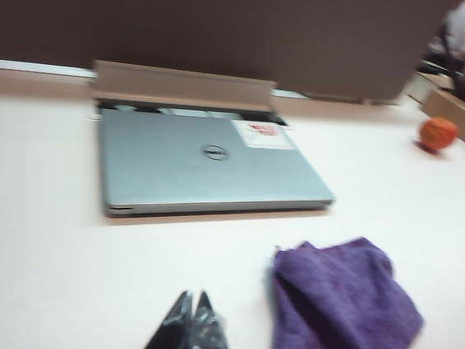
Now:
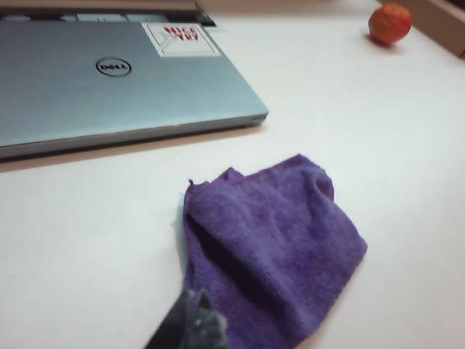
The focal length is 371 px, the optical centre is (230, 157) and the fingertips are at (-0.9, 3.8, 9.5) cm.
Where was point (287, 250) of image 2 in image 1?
[356, 315]
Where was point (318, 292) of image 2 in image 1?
out of view
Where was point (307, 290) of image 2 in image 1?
[375, 348]
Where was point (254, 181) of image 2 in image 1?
[328, 253]
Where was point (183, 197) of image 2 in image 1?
[269, 260]
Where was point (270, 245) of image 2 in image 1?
[344, 307]
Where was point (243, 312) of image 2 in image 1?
out of view
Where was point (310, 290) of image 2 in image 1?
out of view
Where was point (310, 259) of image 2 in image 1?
[376, 325]
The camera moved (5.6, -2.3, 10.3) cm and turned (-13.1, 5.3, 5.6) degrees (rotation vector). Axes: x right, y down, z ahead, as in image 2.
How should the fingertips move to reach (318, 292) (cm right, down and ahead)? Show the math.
Match in image 1: out of view, so can't triangulate
Depth: about 29.9 cm
Right of the camera = (x - centre x) * depth / focal length = (318 - 230) * 29.9 / 371 = 7.1 cm
Down from the camera = (y - centre y) * depth / focal length = (292 - 157) * 29.9 / 371 = 10.9 cm
From the fingertips = (right, down, depth) - fingertips = (7.1, 10.9, 29.9) - (-0.9, 3.8, 9.5) = (8.0, 7.1, 20.4) cm
Is that point where the fingertips would close? no
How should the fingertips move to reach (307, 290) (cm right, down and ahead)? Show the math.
Match in image 1: (375, 348)
Lens distortion: small
With the camera's turn undone = (375, 348) rotated by (13.1, -5.3, -5.6) degrees = (339, 235)
Shift in y = 235 - 290 = -55 px
Pixels from centre = 235 - 157 = 78 px
Depth = (focal length * move down - pixels from centre * move ahead) / shift = (371 * (-2.3) - 78 * 10.3) / (-55) = (-853.3 - 803.4) / (-55) = -1656.7 / (-55) = 30.1 cm
Right of the camera = (x - centre x) * depth / focal length = (307 - 230) * 30.1 / 371 = 6.2 cm
Down from the camera = (y - centre y) * depth / focal length = (290 - 157) * 30.1 / 371 = 10.8 cm
From the fingertips = (right, down, depth) - fingertips = (6.2, 10.8, 30.1) - (-0.9, 3.8, 9.5) = (7.1, 7.0, 20.6) cm
Is that point where the fingertips would close? no
